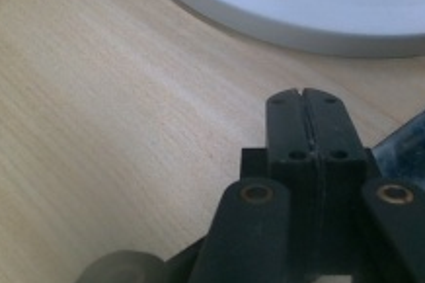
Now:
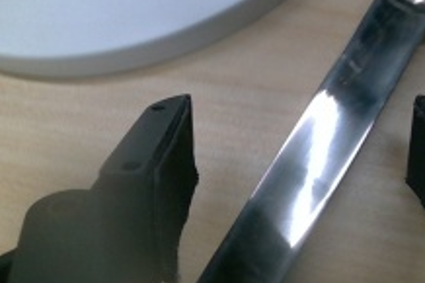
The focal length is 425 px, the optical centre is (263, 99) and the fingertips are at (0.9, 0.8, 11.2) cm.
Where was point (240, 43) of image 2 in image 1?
[388, 70]
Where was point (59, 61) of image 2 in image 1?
[228, 9]
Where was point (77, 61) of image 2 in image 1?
[243, 16]
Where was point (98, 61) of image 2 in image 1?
[261, 25]
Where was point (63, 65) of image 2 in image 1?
[229, 14]
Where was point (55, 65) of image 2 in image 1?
[223, 11]
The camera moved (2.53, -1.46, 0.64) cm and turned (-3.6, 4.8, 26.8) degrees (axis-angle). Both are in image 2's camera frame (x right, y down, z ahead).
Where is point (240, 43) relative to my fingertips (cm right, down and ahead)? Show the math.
In image 1: (388, 70)
Lens distortion: small
Without the rotation = (388, 70) rotated by (3.6, -4.8, -26.8) degrees = (320, 0)
Parallax in x = 320 − 240 = 80 px
Pixels from centre = 320 − 263 = 57 px
Depth = (focal length × move right − pixels from centre × move ahead) / parallax = (425 × 2.53 − 57 × 0.64) / 80 = (1075.25 − 36.48) / 80 = 1038.77 / 80 = 13.0 cm
Right of the camera = (x − centre x) × depth / focal length = (240 − 263) × 13.0 / 425 = -0.7 cm
Down from the camera = (y − centre y) × depth / focal length = (43 − 99) × 13.0 / 425 = -1.7 cm
From the fingertips = (right, down, depth) − fingertips = (-0.7, -1.7, 13.0) − (0.9, 0.8, 11.2) = (-1.6, -2.5, 1.8) cm
Would closing now pinch that exact spot? no
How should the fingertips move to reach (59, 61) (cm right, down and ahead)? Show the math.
In image 1: (228, 9)
Lens distortion: small
Without the rotation = (228, 9) rotated by (3.6, -4.8, -26.8) degrees = (148, 15)
Parallax in x = 148 − 59 = 89 px
Pixels from centre = 148 − 263 = -115 px
Depth = (focal length × move right − pixels from centre × move ahead) / parallax = (425 × 2.53 − (-115) × 0.64) / 89 = (1075.25 − (-73.6)) / 89 = 1148.85 / 89 = 12.9 cm
Right of the camera = (x − centre x) × depth / focal length = (59 − 263) × 12.9 / 425 = -6.2 cm
Down from the camera = (y − centre y) × depth / focal length = (61 − 99) × 12.9 / 425 = -1.2 cm
From the fingertips = (right, down, depth) − fingertips = (-6.2, -1.2, 12.9) − (0.9, 0.8, 11.2) = (-7.1, -2.0, 1.7) cm
Would closing now pinch that exact spot? no
